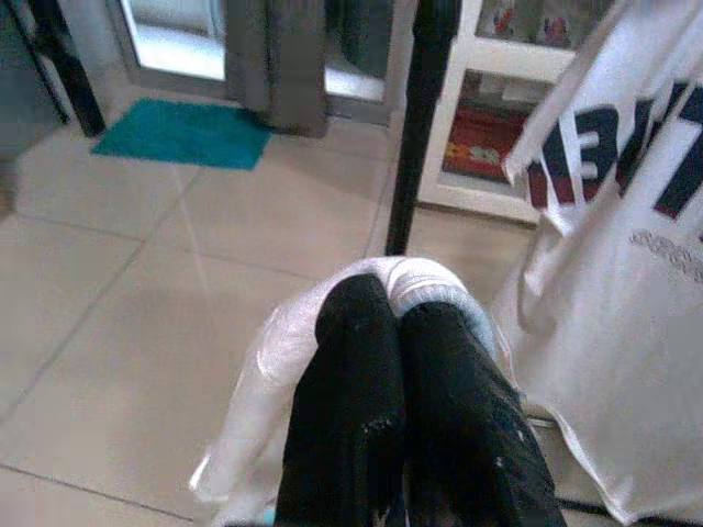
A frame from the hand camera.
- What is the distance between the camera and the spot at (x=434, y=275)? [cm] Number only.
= 8.9
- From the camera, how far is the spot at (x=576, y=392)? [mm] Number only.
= 577
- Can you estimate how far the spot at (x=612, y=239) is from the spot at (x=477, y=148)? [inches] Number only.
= 33.6
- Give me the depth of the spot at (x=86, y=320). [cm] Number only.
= 100.5
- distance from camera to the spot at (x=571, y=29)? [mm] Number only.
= 966
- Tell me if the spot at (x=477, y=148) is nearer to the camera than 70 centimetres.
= No.
